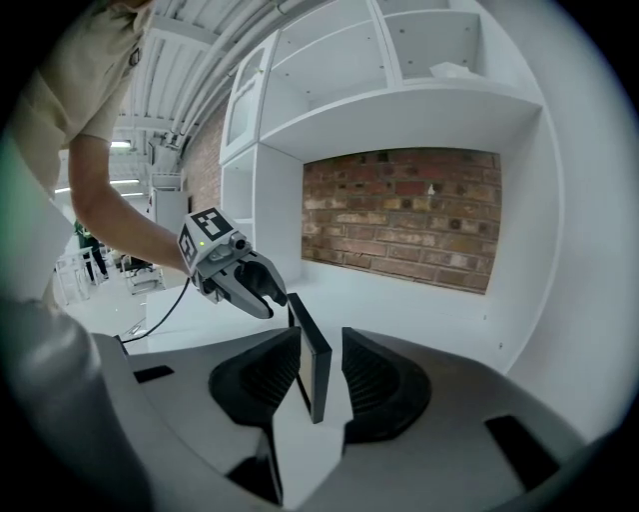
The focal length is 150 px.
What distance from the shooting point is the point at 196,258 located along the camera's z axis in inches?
6.84

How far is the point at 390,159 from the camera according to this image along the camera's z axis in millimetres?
478

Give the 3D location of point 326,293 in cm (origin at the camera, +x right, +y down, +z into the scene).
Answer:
(2.2, 14.0, 53.3)

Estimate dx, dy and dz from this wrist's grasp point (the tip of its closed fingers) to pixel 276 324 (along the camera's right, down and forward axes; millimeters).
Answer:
(-110, 128, 257)

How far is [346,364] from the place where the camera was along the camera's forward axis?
0.320ft

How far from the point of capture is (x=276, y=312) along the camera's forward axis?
0.413m

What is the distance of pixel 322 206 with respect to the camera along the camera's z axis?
2.205 feet

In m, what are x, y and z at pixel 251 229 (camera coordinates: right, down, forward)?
(-0.344, -0.124, 0.698)

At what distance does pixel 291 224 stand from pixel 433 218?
1.728ft

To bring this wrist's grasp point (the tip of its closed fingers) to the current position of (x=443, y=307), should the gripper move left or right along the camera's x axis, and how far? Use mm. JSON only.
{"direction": "right", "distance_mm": 391}

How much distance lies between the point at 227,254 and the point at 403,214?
0.546 metres

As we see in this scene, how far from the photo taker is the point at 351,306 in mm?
450

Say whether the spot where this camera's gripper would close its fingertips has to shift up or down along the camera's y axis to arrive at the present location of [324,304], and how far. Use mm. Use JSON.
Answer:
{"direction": "down", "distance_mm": 104}

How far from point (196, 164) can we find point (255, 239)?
8.088 ft

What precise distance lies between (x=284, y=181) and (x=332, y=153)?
0.209 meters

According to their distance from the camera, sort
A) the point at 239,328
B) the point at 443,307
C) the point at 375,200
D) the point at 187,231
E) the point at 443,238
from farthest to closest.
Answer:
the point at 375,200
the point at 443,238
the point at 443,307
the point at 239,328
the point at 187,231

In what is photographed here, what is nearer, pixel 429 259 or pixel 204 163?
pixel 429 259

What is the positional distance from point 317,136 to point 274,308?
0.530m

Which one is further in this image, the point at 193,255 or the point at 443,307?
the point at 443,307

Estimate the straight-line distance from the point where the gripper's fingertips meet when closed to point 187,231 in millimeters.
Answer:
211

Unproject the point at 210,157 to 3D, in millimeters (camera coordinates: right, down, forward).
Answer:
(-1291, -1133, 1343)

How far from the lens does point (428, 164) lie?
411 mm

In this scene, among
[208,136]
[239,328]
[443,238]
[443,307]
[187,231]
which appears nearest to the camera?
[187,231]

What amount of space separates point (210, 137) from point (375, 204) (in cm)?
217.6

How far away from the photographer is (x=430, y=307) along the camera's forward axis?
0.404 meters

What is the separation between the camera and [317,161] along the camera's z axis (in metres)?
0.647

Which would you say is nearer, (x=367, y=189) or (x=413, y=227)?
(x=413, y=227)
